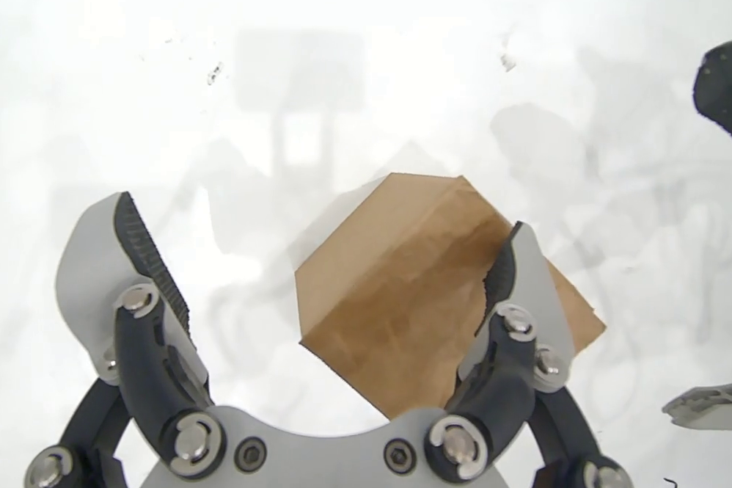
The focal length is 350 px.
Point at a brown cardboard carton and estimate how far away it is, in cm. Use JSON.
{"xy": [390, 294], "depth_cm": 11.6}
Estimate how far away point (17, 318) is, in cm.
19.2
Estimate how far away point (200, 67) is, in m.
0.180
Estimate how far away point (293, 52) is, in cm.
18.2
